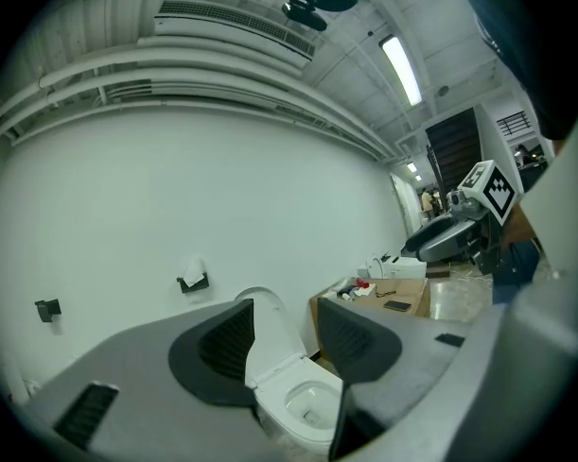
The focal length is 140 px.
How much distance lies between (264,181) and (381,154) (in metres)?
3.182

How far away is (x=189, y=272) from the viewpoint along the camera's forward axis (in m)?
0.699

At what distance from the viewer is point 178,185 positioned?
809 millimetres

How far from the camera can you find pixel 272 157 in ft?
4.250

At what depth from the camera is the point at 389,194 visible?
120.89 inches

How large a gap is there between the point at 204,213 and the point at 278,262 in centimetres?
65.2

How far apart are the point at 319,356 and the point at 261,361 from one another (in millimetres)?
828

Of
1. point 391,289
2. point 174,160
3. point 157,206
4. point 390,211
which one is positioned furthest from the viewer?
point 390,211

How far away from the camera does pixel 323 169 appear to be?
5.538 ft

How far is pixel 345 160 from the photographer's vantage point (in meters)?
2.117

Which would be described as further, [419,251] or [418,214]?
[418,214]

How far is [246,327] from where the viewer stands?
0.098 m

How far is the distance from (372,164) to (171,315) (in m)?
3.979

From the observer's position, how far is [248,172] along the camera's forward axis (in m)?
1.124

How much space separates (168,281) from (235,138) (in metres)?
1.249

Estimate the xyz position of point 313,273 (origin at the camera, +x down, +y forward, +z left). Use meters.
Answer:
(0.394, 1.277, -0.227)

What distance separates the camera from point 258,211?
1107 millimetres

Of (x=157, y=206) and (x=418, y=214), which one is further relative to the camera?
(x=418, y=214)

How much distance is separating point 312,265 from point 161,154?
5.084 ft

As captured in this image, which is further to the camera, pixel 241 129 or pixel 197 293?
pixel 241 129

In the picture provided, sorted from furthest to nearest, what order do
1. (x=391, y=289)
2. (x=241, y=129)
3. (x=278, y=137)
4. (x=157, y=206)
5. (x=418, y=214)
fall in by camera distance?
(x=418, y=214)
(x=278, y=137)
(x=241, y=129)
(x=391, y=289)
(x=157, y=206)

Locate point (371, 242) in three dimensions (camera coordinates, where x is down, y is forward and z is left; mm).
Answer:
(173, 2003, -1253)

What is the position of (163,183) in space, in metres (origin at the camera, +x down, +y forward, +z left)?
(-0.321, 0.750, 0.849)
